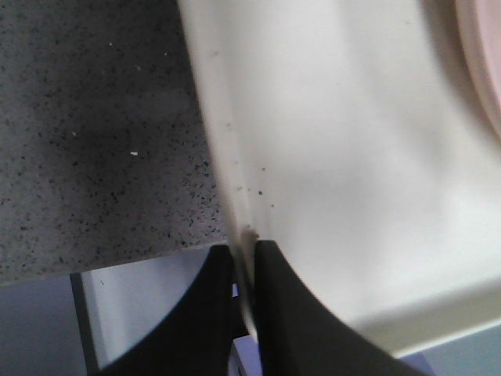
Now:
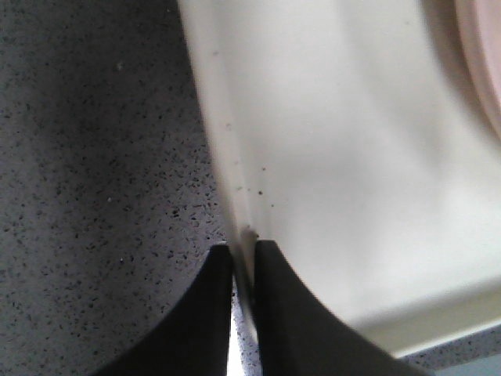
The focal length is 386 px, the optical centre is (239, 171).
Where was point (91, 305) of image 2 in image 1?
[71, 116]
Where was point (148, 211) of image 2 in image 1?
[130, 23]
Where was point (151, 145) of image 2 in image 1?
out of view
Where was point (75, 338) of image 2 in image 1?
[54, 148]
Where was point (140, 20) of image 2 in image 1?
out of view
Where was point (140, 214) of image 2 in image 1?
[122, 25]
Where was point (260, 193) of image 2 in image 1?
moved
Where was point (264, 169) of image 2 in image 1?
moved
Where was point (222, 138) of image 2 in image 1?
moved
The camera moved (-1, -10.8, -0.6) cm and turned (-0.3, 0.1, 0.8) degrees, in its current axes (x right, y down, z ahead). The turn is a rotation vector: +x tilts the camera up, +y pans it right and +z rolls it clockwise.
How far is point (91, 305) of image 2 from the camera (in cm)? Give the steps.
In image 1: (71, 116)
Lens distortion: small
With the camera's turn undone = (71, 116) rotated by (0.3, -0.1, -0.8) degrees = (69, 116)
Shift in y = 116 − 305 = -189 px
Pixels from centre = 116 − 171 = -55 px
Depth = (focal length × move down − pixels from centre × move ahead) ÷ shift = (386 × (-10.8) − (-55) × (-0.6)) ÷ (-189) = (-4168.8 − 33) ÷ (-189) = -4201.8 ÷ (-189) = 22.2 cm
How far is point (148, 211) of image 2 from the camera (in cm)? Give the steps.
In image 1: (130, 23)
Lens distortion: small
With the camera's turn undone = (130, 23) rotated by (0.3, -0.1, -0.8) degrees = (127, 22)
Shift in y = 22 − 211 = -189 px
Pixels from centre = 22 − 171 = -149 px
Depth = (focal length × move down − pixels from centre × move ahead) ÷ shift = (386 × (-10.8) − (-149) × (-0.6)) ÷ (-189) = (-4168.8 − 89.4) ÷ (-189) = -4258.2 ÷ (-189) = 22.5 cm
